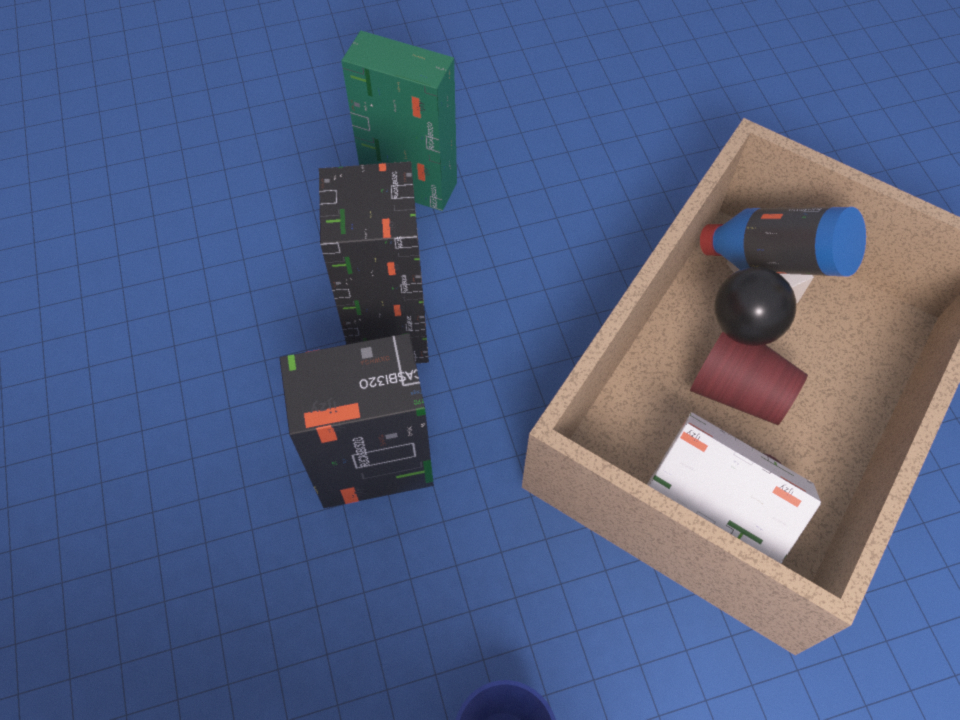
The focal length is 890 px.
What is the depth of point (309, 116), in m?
0.98
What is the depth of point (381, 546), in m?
0.76
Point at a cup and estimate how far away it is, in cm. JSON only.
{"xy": [750, 379], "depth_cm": 76.2}
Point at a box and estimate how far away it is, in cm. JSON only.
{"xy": [404, 111], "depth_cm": 81.0}
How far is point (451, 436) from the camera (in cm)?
80.6
